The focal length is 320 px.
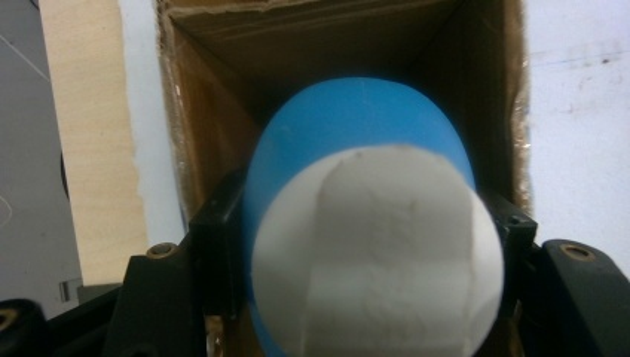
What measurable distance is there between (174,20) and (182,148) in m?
0.037

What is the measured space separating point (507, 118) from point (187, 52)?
0.098 meters

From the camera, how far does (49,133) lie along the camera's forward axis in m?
1.017

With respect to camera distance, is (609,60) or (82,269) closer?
(609,60)

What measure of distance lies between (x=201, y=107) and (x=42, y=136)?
4.066 feet

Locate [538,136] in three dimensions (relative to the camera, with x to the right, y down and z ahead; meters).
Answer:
(0.167, -0.032, 0.240)

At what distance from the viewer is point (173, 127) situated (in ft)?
0.313

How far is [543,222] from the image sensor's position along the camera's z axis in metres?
0.242

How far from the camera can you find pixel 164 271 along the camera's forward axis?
67mm

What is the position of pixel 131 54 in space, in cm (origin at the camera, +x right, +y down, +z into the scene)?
(-15.7, -10.6, 27.3)

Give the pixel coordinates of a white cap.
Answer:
(372,246)

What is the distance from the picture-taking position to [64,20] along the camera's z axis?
28.9 centimetres

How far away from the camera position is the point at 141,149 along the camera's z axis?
0.907 feet

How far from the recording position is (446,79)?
126 mm

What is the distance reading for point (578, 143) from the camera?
0.238 metres

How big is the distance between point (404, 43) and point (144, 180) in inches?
9.55

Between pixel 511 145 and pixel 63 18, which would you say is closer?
pixel 511 145

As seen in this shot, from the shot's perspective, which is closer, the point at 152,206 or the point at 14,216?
the point at 152,206
